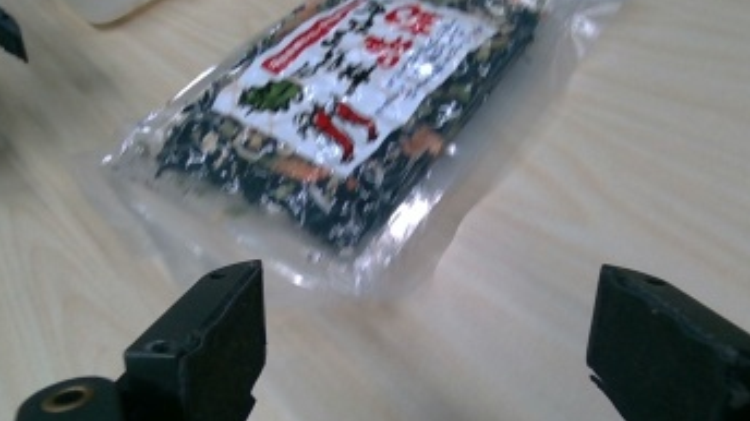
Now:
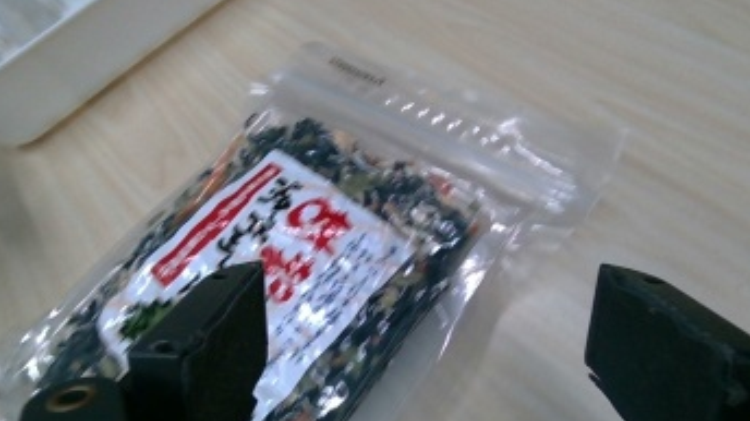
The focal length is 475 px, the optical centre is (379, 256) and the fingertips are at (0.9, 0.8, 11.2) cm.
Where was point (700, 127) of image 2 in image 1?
out of view
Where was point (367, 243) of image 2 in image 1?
[457, 25]
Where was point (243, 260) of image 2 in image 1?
[348, 49]
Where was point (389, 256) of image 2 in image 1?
[477, 32]
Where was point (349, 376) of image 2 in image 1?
[460, 100]
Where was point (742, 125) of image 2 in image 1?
out of view
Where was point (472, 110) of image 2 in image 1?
out of view
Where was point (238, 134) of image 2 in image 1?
out of view
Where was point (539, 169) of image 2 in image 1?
out of view
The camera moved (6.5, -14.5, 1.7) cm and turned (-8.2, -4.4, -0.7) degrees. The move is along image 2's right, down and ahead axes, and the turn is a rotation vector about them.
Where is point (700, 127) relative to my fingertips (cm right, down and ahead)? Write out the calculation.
Same point in image 1: out of view, so can't triangulate
Depth ≈ 20.4 cm
Right of the camera ≈ 14.0 cm
Down from the camera ≈ -5.6 cm
From the fingertips = (right, down, depth) − fingertips = (14.0, -5.6, 20.4) − (0.9, 0.8, 11.2) = (13.1, -6.4, 9.2) cm
Between the fingers? no
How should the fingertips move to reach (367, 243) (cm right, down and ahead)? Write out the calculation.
Same point in image 1: (457, 25)
Lens distortion: small
With the camera's turn undone = (457, 25) rotated by (8.2, 4.4, 0.7) degrees = (507, -70)
Shift in y = -70 − 243 = -313 px
Pixels from centre = -70 − 256 = -326 px
Depth = (focal length × move down − pixels from centre × move ahead) / shift = (475 × (-14.5) − (-326) × 1.7) / (-313) = (-6887.5 − (-554.2)) / (-313) = -6333.3 / (-313) = 20.2 cm
Right of the camera = (x − centre x) × depth / focal length = (367 − 379) × 20.2 / 475 = -0.5 cm
Down from the camera = (y − centre y) × depth / focal length = (243 − 256) × 20.2 / 475 = -0.6 cm
From the fingertips = (right, down, depth) − fingertips = (-0.5, -0.6, 20.2) − (0.9, 0.8, 11.2) = (-1.4, -1.4, 9.0) cm
Between the fingers? no
